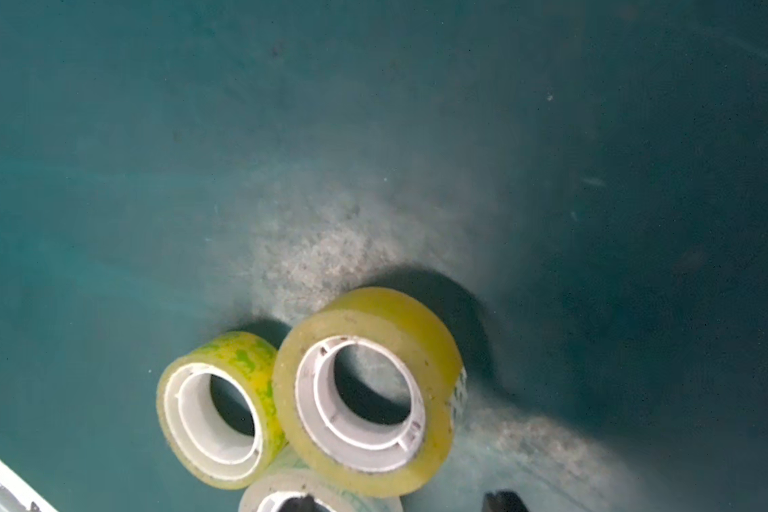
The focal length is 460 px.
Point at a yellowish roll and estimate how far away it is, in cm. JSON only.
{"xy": [374, 458], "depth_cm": 11.8}
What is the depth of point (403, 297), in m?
0.120
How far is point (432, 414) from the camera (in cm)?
10.8
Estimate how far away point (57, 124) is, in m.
0.151
